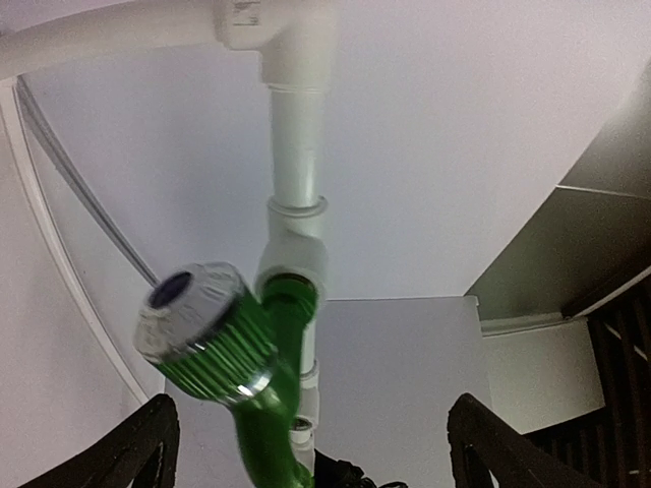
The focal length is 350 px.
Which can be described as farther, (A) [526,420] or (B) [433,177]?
(A) [526,420]

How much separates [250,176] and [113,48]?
441 mm

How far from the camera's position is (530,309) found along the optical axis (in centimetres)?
145.1

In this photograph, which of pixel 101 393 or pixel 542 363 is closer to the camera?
pixel 101 393

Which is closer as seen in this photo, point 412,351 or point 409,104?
point 409,104

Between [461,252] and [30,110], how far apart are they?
93.0cm

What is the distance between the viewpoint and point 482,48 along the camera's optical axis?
359 mm

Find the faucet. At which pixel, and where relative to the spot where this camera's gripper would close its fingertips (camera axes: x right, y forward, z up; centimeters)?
[219, 346], offset (-2.6, -0.8, 2.3)

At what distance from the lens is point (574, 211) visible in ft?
2.49

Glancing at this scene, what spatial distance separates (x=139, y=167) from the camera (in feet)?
1.73

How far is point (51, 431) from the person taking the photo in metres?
0.36

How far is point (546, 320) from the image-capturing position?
154.9 centimetres

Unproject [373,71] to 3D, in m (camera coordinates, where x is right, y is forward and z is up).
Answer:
(0.072, 0.400, 0.209)

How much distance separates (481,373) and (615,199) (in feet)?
2.15

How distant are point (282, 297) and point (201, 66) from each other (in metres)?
0.35

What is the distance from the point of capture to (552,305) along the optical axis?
1.45 metres

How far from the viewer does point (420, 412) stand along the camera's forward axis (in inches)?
34.50

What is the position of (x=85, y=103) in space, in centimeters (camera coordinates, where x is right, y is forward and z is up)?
(-33.7, 40.3, 19.6)
